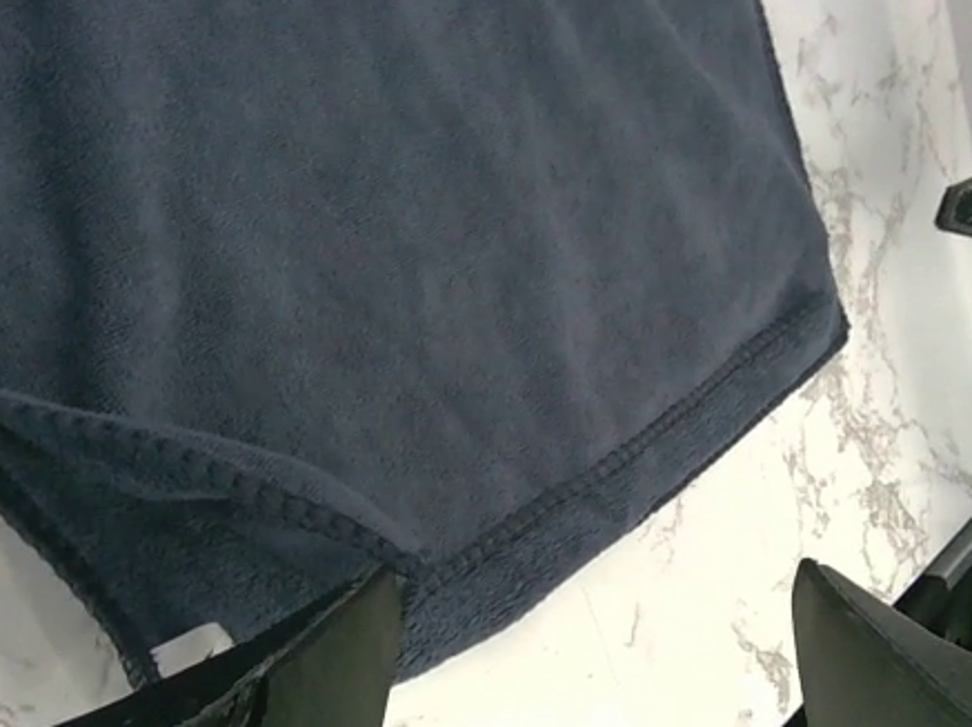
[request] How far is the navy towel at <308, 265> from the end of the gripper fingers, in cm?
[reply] About 10.5 cm from the navy towel at <308, 265>.
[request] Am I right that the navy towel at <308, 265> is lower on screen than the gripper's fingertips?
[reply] No.
